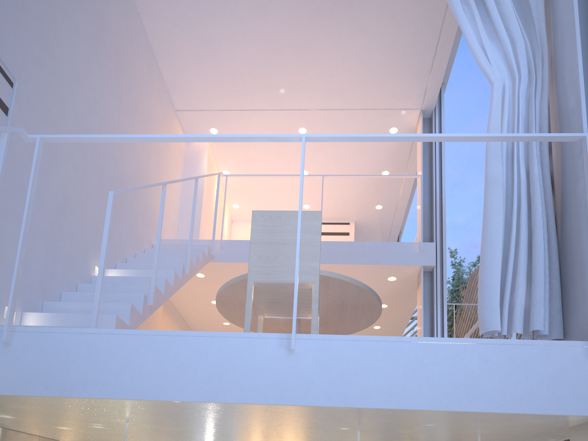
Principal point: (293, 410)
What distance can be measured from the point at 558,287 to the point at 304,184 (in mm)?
3410

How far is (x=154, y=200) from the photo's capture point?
3.06 meters

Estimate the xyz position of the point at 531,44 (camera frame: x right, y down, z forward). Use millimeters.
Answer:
(668, -1030, 1330)

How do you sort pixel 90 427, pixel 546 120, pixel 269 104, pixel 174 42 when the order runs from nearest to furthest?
pixel 546 120
pixel 90 427
pixel 174 42
pixel 269 104

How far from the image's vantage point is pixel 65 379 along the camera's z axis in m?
1.08

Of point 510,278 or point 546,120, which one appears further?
point 546,120

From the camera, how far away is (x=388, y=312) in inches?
151

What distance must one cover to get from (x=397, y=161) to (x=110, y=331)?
3.47 meters

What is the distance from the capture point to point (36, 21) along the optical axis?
5.91 ft

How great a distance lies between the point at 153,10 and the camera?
2.70 metres

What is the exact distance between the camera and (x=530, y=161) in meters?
1.23

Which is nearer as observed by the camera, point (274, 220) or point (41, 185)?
point (274, 220)

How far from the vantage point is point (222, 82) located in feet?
10.3

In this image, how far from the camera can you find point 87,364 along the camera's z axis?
1080 millimetres

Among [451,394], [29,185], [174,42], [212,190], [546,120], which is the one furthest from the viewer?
[212,190]

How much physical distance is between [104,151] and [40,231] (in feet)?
2.53

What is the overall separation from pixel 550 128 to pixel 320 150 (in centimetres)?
275

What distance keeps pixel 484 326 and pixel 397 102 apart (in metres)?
2.83

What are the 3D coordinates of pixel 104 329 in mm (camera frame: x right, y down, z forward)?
(-439, -186, 1093)

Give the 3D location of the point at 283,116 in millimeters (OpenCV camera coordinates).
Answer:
(-72, -2114, 3395)

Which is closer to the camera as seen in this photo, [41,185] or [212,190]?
[41,185]

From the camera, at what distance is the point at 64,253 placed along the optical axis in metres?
2.05

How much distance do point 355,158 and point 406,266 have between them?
131 cm
